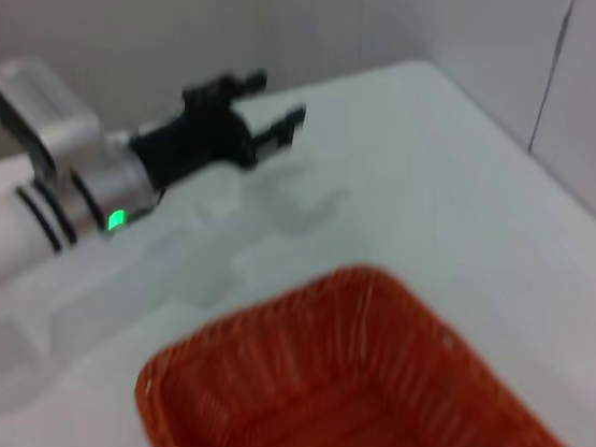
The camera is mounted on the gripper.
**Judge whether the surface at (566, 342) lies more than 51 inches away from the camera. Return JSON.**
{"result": false}

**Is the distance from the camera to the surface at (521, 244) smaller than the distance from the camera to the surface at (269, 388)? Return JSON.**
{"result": false}

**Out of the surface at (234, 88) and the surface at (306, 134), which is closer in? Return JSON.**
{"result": "surface at (234, 88)"}

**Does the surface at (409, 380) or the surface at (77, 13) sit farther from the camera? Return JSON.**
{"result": "surface at (77, 13)"}

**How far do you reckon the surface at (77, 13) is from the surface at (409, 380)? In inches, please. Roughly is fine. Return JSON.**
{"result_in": 30}

